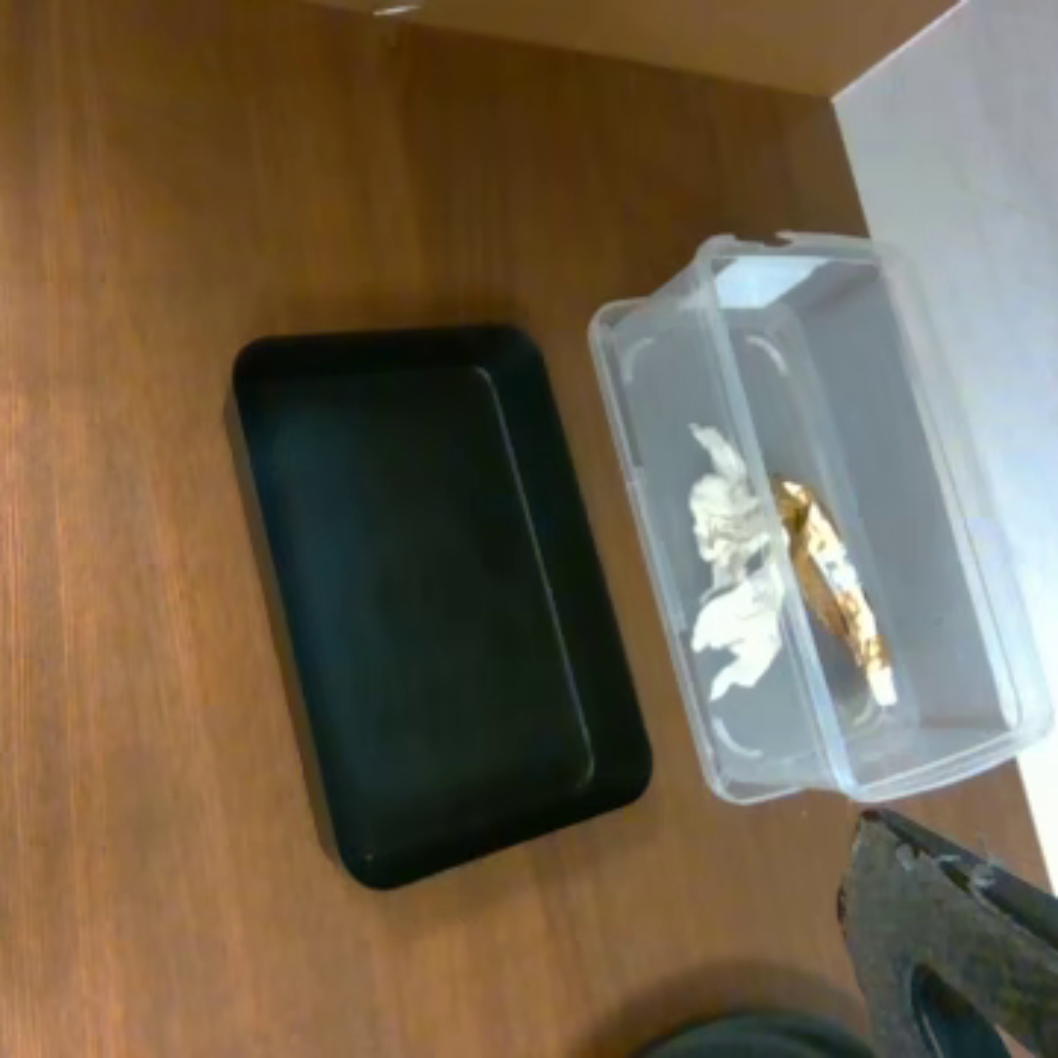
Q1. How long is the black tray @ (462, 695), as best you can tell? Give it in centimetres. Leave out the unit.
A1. 28.2

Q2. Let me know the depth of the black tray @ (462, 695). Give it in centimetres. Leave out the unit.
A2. 51.0

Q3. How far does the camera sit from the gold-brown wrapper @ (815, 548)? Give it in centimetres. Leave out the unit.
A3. 60.3

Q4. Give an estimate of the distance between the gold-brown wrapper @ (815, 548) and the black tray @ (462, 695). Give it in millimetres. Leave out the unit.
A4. 260

